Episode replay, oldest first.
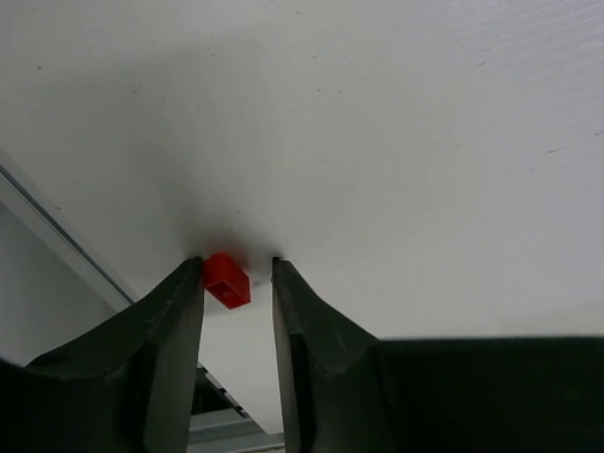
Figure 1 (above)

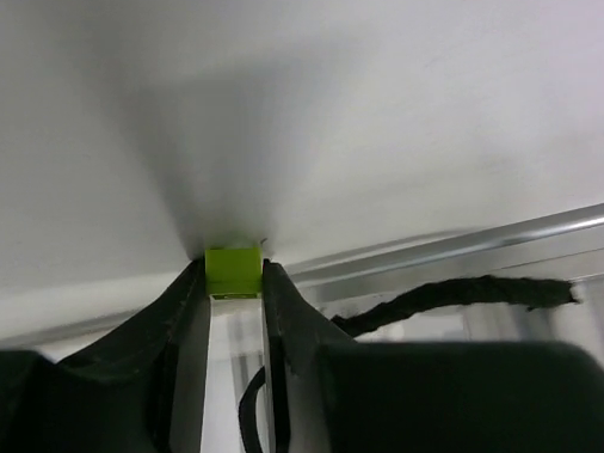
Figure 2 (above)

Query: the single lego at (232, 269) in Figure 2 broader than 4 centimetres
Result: nope
